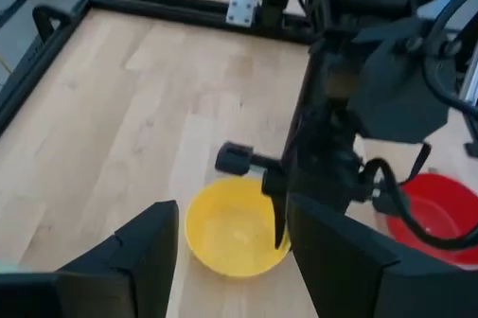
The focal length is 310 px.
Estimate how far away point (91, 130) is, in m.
0.456
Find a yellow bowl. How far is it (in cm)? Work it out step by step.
Pixel: (229, 214)
Opposite edges: (209, 184), (256, 274)
Size in the image = √((256 − 209)² + (274 − 184)²) = 102 px
Real size ≈ 11.6 cm
Depth = focal length × real size ÷ size in the image = 310 × 11.6 ÷ 102 = 35.3 cm
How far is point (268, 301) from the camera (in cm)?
34.2
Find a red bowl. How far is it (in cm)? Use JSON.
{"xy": [448, 207], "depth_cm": 41.1}
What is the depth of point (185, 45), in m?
0.584
